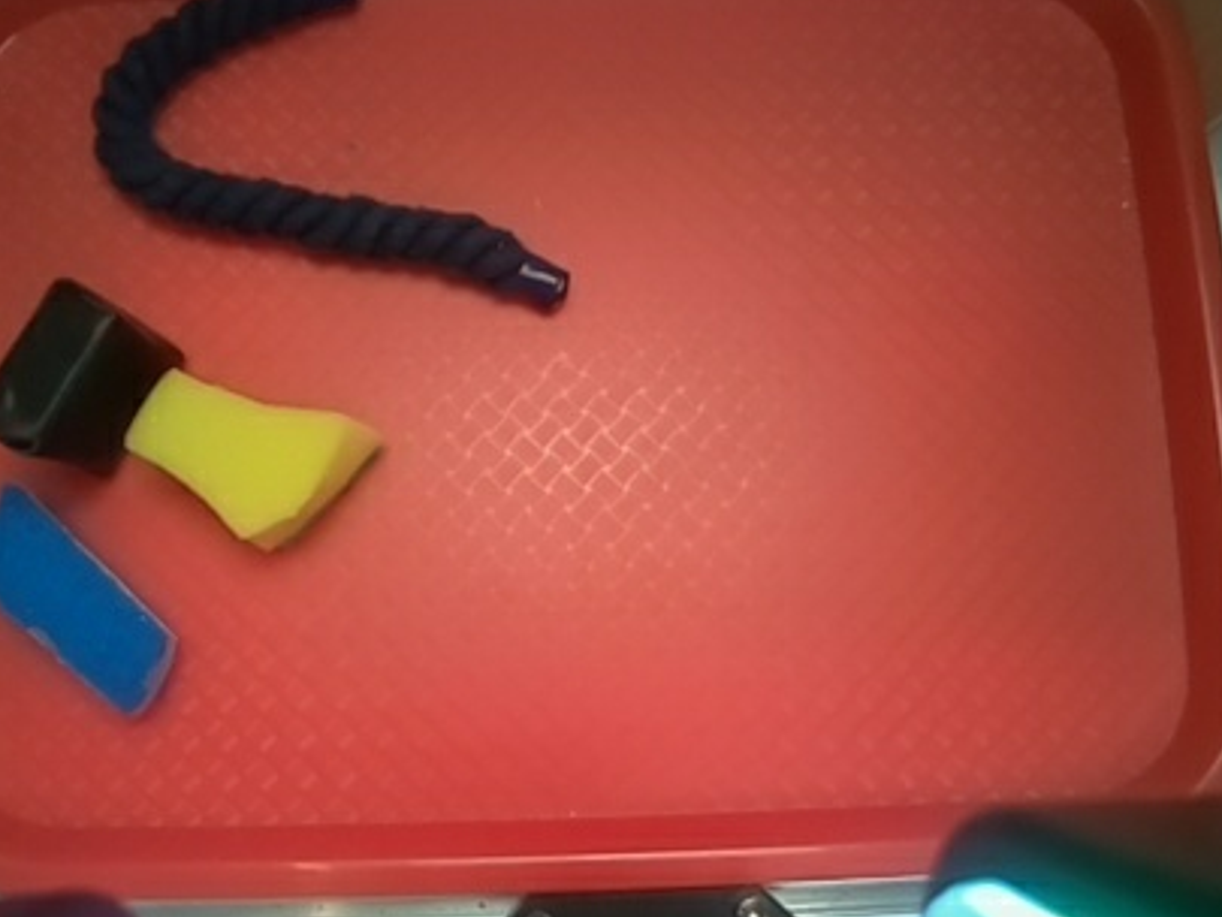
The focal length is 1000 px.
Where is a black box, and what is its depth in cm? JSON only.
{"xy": [76, 372], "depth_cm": 26.0}
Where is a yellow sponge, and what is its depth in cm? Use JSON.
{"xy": [254, 453], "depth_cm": 27.3}
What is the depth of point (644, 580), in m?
0.299
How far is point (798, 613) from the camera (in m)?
0.299
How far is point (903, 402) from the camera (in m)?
0.305
